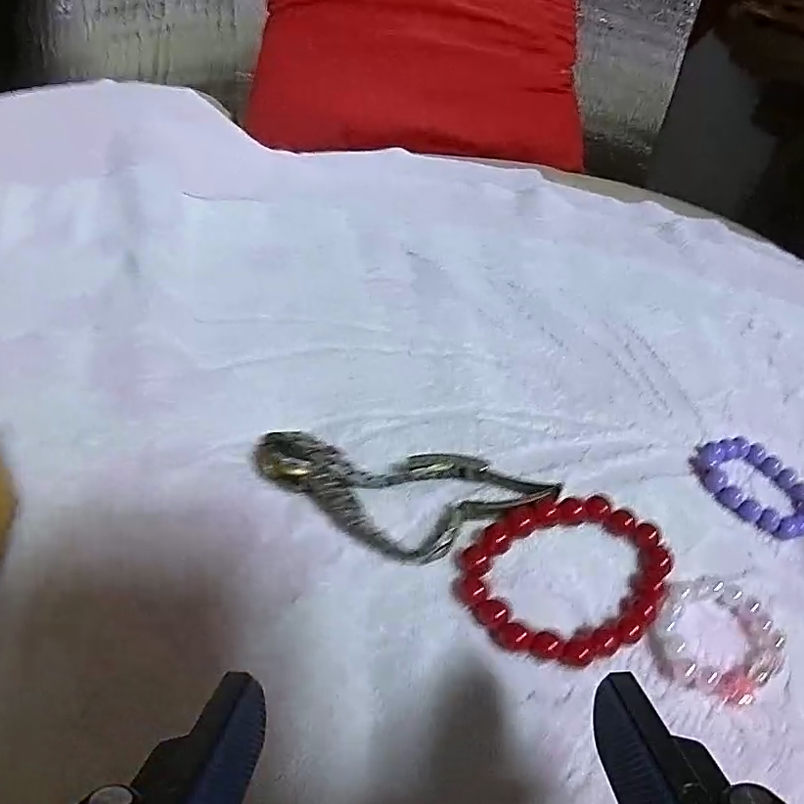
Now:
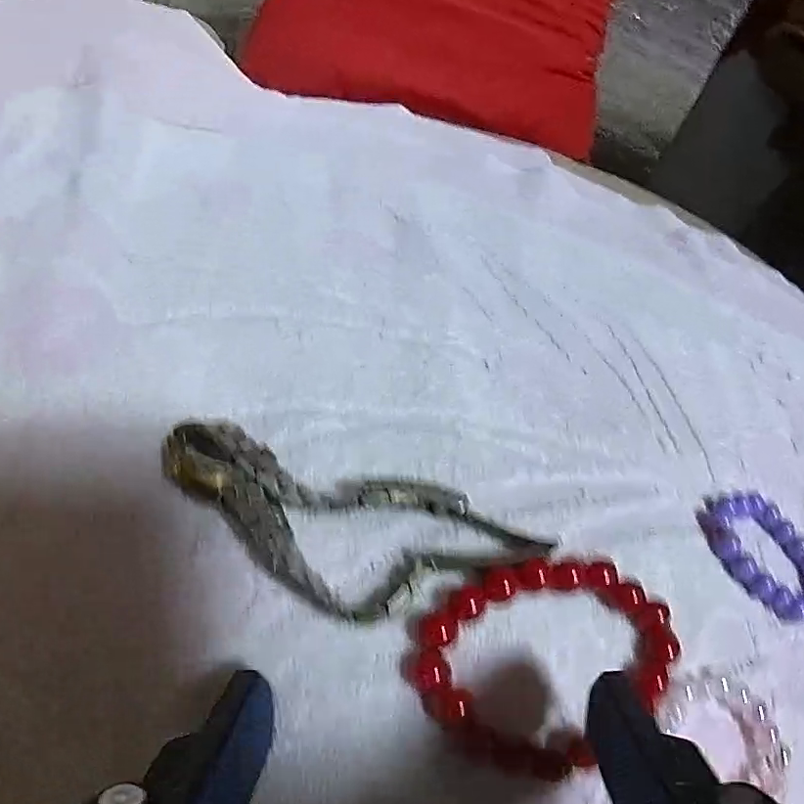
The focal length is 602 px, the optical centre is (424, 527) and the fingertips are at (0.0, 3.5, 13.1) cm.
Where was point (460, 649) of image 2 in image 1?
[495, 571]
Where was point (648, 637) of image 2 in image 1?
[646, 553]
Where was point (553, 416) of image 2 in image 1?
[557, 398]
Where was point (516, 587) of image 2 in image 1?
[534, 524]
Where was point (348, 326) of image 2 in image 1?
[385, 350]
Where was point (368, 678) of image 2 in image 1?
[426, 600]
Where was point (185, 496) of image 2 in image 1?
[276, 486]
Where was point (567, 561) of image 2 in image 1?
[570, 499]
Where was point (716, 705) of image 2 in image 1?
[713, 604]
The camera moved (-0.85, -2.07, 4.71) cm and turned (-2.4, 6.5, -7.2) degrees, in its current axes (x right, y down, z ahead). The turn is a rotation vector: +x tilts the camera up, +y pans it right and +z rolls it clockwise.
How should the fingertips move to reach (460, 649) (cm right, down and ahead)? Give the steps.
Same point in image 1: (495, 571)
Lens distortion: small
Without the rotation = (495, 571) rotated by (2.4, -6.5, 7.2) degrees = (422, 550)
Parallax in y = 550 − 649 = -99 px
Pixels from centre = 550 − 527 = 23 px
Depth = (focal length × move down − pixels from centre × move ahead) ÷ parallax = (602 × (-2.07) − 23 × 4.71) ÷ (-99) = (-1246.14 − 108.33) ÷ (-99) = -1354.47 ÷ (-99) = 13.7 cm
Right of the camera = (x − centre x) × depth ÷ focal length = (460 − 424) × 13.7 ÷ 602 = 0.8 cm
Down from the camera = (y − centre y) × depth ÷ focal length = (649 − 527) × 13.7 ÷ 602 = 2.8 cm
From the fingertips = (right, down, depth) − fingertips = (0.8, 2.8, 13.7) − (0.0, 3.5, 13.1) = (0.8, -0.7, 0.6) cm
Between the fingers? maybe
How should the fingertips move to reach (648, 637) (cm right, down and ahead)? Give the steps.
Same point in image 1: (646, 553)
Lens distortion: small
Without the rotation = (646, 553) rotated by (2.4, -6.5, 7.2) degrees = (568, 550)
Parallax in y = 550 − 637 = -87 px
Pixels from centre = 550 − 527 = 23 px
Depth = (focal length × move down − pixels from centre × move ahead) ÷ parallax = (602 × (-2.07) − 23 × 4.71) ÷ (-87) = (-1246.14 − 108.33) ÷ (-87) = -1354.47 ÷ (-87) = 15.6 cm
Right of the camera ≈ 6.2 cm
Down from the camera ≈ 3.0 cm
From the fingertips = (right, down, depth) − fingertips = (6.2, 3.0, 15.6) − (0.0, 3.5, 13.1) = (6.2, -0.5, 2.5) cm
Between the fingers? no
